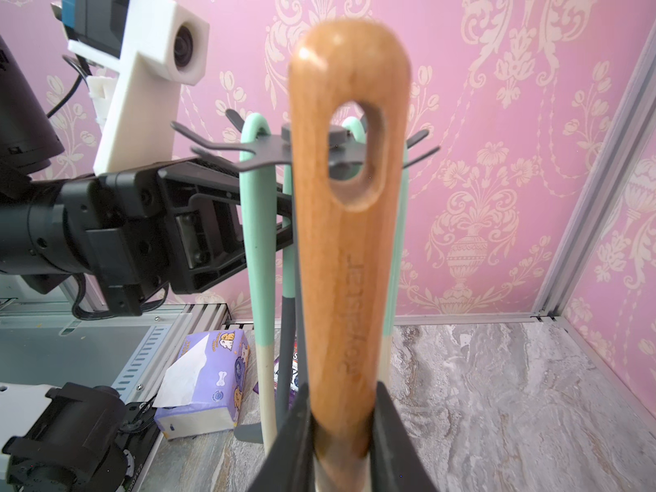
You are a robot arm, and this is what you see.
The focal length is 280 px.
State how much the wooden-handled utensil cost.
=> I can't tell its price from the photo.
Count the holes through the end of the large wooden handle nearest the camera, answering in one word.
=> One
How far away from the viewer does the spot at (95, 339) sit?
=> Somewhere near 571mm.
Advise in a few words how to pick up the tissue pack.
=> Grip its sides gently without crushing.
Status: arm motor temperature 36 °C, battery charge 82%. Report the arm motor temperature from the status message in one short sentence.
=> The arm motor temperature is 36 °C.
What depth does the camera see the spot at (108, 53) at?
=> Estimated at 132mm.
